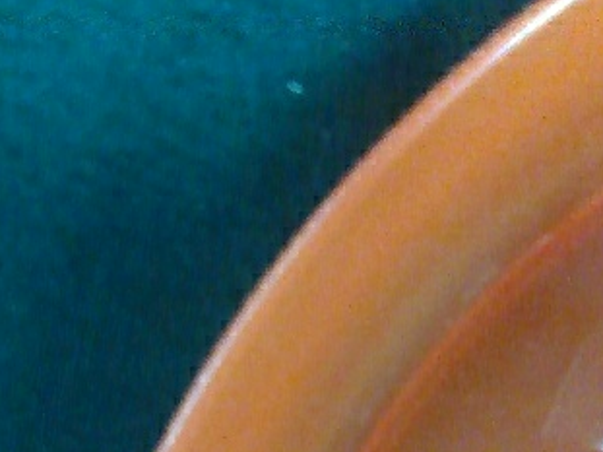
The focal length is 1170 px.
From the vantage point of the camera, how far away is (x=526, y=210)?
9.6 cm

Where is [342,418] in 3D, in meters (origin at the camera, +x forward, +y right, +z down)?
(0.096, 0.003, 0.016)

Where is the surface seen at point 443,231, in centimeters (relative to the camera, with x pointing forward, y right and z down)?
(9.1, 1.1, 0.0)

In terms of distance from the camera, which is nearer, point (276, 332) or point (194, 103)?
point (276, 332)

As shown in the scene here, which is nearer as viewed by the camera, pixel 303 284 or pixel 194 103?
pixel 303 284

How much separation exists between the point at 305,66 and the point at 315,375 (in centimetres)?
3.0

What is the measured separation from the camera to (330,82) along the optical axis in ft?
0.347

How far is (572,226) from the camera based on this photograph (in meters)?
0.100

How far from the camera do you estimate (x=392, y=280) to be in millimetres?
91

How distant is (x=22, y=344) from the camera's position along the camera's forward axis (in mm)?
103

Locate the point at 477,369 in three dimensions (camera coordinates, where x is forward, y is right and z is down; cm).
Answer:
(10.1, 1.5, 1.2)

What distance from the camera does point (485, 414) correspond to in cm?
10.1

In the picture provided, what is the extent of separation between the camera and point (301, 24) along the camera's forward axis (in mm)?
106

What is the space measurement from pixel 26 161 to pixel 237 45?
2.1 cm

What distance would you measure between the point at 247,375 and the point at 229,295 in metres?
0.020

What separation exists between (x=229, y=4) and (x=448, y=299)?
3.3cm

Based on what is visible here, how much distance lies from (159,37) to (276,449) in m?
0.038

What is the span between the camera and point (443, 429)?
0.331ft

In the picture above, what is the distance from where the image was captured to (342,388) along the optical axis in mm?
94

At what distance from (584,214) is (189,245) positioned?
1.33 inches

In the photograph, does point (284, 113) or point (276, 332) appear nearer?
point (276, 332)
